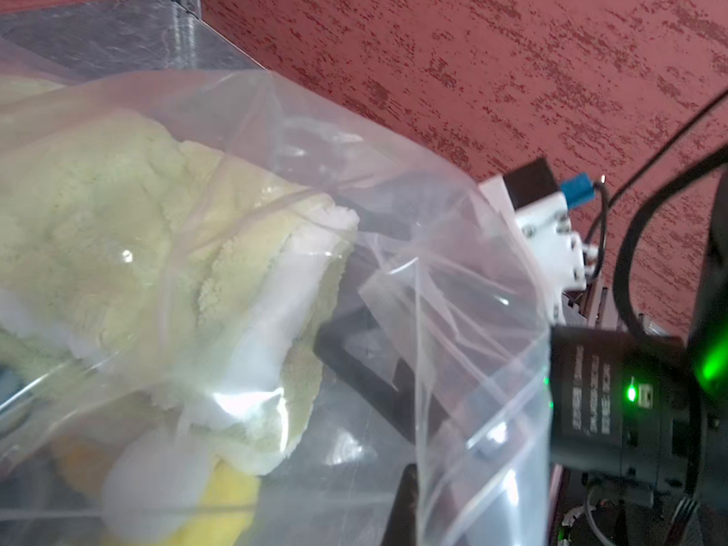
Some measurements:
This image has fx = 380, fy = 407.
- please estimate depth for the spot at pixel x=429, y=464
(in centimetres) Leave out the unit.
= 9.3
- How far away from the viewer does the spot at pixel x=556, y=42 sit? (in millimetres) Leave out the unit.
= 364
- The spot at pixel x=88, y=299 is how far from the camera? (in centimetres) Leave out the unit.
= 19.4
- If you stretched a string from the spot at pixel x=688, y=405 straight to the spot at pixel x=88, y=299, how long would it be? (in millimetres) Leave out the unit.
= 248
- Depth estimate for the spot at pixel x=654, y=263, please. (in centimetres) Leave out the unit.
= 42.5
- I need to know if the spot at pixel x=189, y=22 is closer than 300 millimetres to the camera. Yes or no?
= No.
